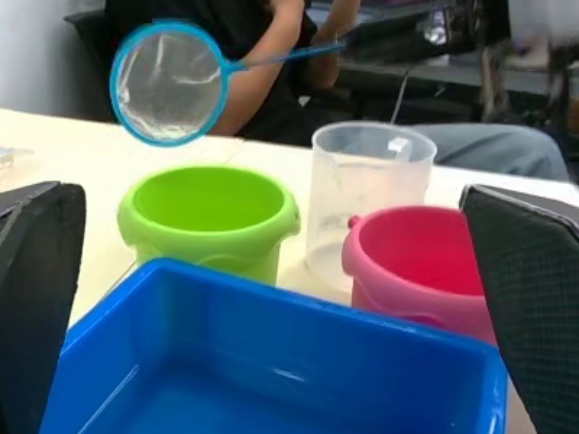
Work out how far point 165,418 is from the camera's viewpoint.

It's about 29.1 cm away.

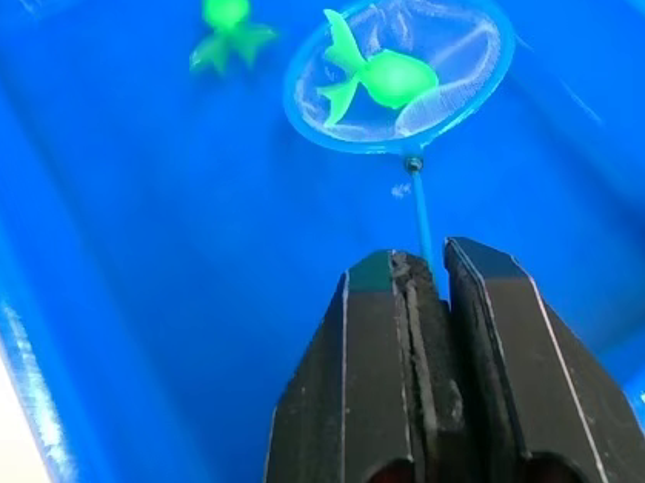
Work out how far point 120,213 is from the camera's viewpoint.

It's about 21.2 cm away.

